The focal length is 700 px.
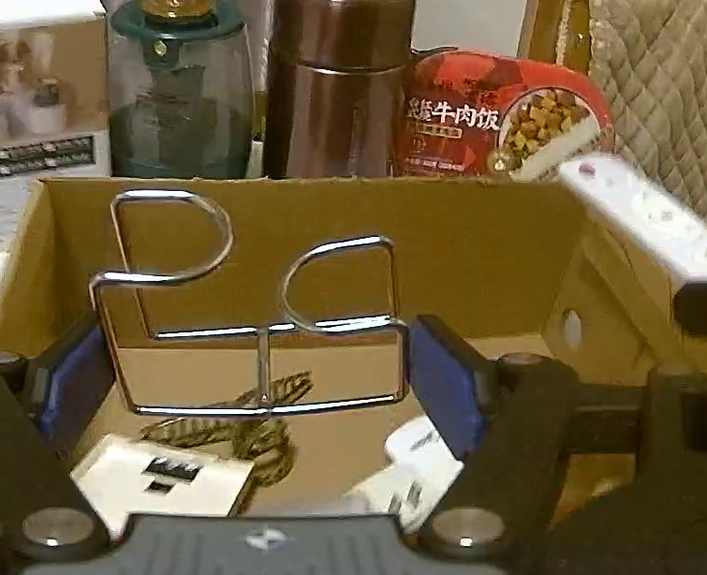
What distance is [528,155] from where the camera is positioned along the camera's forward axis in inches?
23.51

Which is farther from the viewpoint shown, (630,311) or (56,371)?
(630,311)

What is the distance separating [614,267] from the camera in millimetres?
391

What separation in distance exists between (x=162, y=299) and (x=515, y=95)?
35.0 cm

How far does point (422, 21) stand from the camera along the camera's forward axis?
2.865 feet

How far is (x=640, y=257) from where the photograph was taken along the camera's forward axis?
36.5 centimetres

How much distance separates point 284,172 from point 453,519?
1.656 ft

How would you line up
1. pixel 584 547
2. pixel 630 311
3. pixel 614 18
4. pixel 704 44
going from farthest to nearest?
pixel 704 44
pixel 614 18
pixel 630 311
pixel 584 547

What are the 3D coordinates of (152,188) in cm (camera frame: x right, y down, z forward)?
(-10.7, -5.1, 35.9)

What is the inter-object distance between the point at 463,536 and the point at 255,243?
33.8cm

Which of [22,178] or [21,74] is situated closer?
[21,74]

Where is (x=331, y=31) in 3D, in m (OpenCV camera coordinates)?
(-0.014, -0.183, 0.477)

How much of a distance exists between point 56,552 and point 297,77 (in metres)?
0.479

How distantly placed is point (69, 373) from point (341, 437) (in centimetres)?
30.3

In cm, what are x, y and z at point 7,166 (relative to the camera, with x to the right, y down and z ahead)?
(-24.0, -7.9, 43.9)

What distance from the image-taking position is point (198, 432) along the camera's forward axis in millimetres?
390

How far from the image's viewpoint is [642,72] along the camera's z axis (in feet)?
2.246

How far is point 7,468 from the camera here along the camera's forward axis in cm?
7.1

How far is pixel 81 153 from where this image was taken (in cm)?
46.5

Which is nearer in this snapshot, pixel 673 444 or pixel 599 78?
pixel 673 444

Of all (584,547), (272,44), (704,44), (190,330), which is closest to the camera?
(584,547)

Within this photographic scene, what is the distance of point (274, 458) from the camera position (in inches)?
15.24

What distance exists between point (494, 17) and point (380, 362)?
18.06 inches
